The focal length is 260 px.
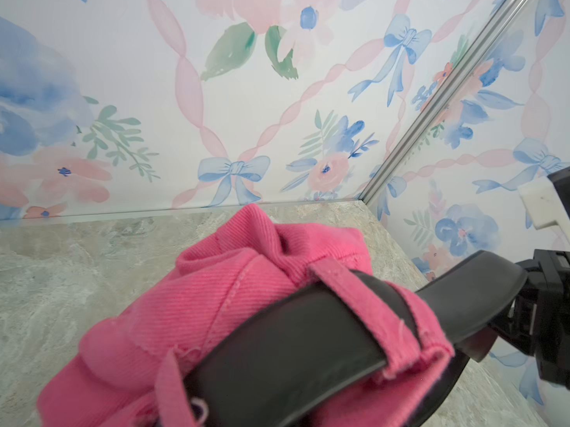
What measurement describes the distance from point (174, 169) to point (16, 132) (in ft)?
0.569

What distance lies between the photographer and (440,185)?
0.706 m

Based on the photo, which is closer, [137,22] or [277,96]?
[137,22]

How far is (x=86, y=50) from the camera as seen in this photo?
297mm

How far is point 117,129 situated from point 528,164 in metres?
0.802

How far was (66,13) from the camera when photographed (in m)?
0.271

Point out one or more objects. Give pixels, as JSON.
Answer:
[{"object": "belt", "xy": [298, 345]}, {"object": "trousers", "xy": [193, 306]}]

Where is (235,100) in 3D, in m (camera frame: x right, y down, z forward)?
(-0.075, -0.164, 0.420)

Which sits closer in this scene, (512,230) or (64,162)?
(64,162)

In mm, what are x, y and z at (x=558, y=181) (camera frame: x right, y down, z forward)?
(185, -20, 159)

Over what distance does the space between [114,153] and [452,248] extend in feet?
2.596

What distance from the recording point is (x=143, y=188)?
17.42 inches

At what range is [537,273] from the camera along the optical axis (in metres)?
0.191

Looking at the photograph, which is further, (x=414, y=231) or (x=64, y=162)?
(x=414, y=231)

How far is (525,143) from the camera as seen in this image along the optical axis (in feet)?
1.823

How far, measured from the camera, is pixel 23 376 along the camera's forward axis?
0.875ft

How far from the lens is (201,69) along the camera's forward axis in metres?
0.365

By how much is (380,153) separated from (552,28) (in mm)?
430
